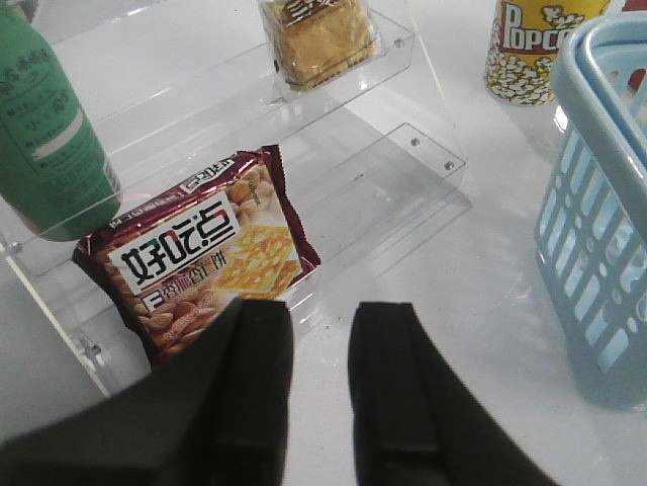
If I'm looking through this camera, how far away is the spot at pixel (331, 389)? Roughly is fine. 0.37m.
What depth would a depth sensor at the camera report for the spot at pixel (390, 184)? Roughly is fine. 0.49m.
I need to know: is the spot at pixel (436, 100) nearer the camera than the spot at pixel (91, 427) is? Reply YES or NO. NO.
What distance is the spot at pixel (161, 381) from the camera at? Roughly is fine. 0.08m.
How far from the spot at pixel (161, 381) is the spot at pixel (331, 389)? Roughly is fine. 0.30m.
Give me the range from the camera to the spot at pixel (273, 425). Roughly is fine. 0.07m.
